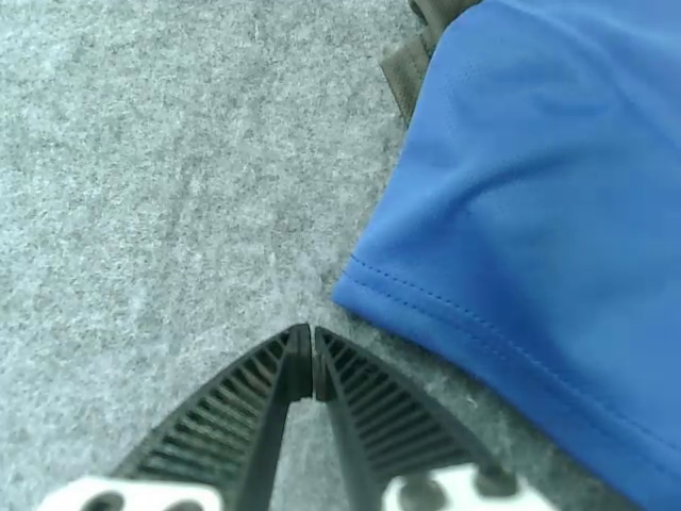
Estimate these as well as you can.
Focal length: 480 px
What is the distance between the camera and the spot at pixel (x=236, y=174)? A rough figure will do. Roughly 7 inches from the viewpoint.
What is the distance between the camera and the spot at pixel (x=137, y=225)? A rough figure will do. Roughly 7 inches from the viewpoint.
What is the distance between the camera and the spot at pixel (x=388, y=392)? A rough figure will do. Roughly 4 inches from the viewpoint.
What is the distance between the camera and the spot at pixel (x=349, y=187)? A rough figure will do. Roughly 7 inches from the viewpoint.
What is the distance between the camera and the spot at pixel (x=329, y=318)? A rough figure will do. Roughly 7 inches from the viewpoint.
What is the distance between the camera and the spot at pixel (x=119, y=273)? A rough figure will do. Roughly 7 inches from the viewpoint.
